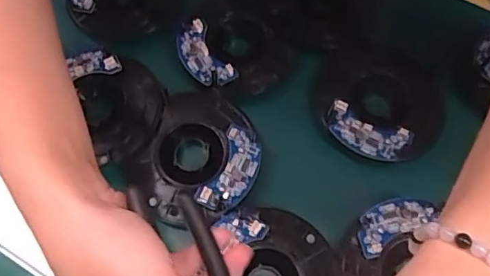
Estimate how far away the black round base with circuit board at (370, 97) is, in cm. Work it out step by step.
Endpoints: (312, 104), (444, 104)
True size ≈ 10.7 cm
Apparent size = 444 - 312 = 132 px
Focal length ≈ 490 px
Distance = focal length * true size / apparent size = 490 * 10.7 / 132 = 39.7 cm
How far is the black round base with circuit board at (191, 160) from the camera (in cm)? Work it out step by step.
Endpoints: (231, 104), (155, 219)
True size ≈ 10.6 cm
Apparent size = sqrt((231 - 155)^2 + (219 - 104)^2) = 138 px
Distance = focal length * true size / apparent size = 490 * 10.6 / 138 = 37.6 cm
